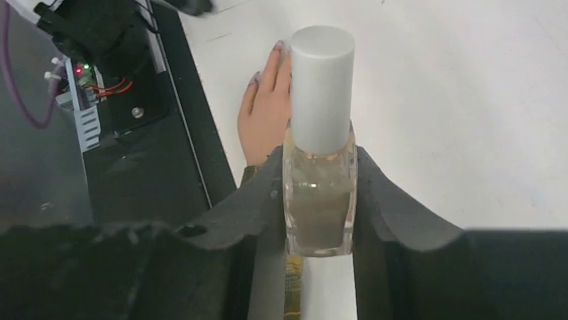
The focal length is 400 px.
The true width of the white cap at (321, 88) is 15 mm.
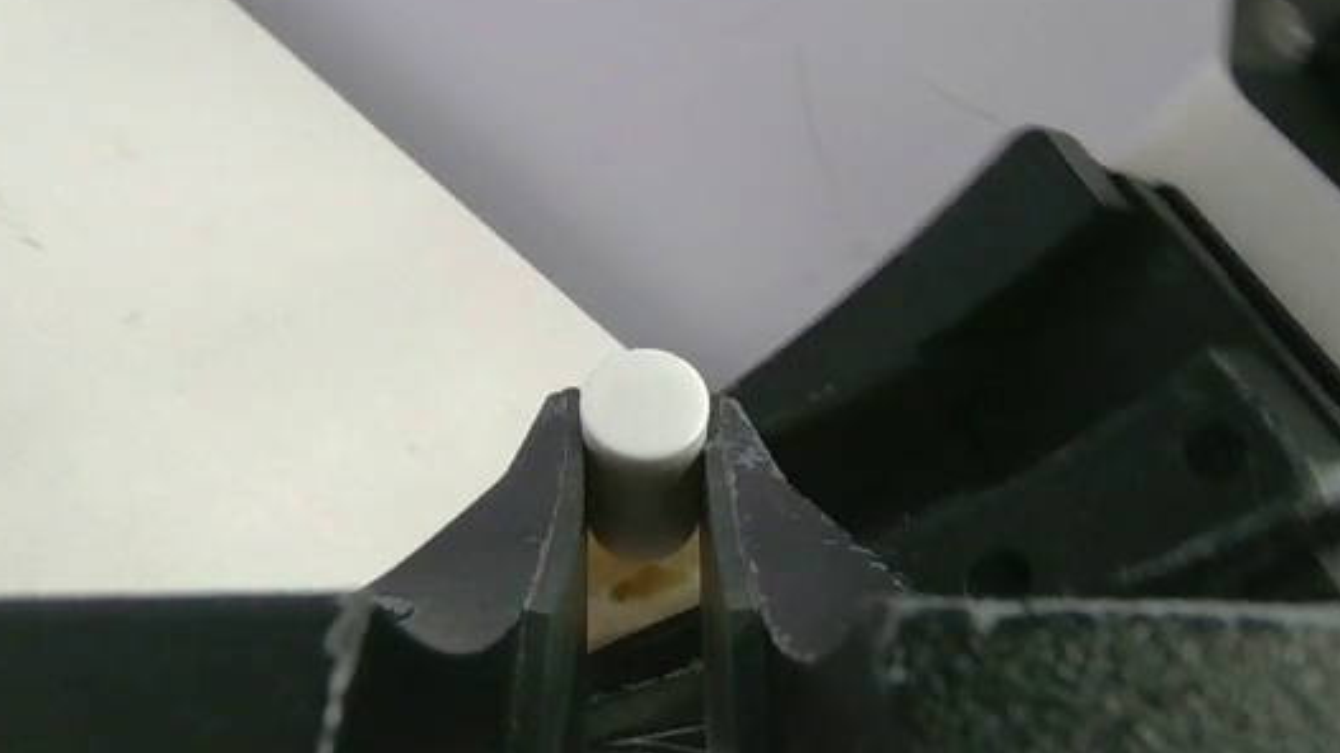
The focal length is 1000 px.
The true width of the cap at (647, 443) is 14 mm.
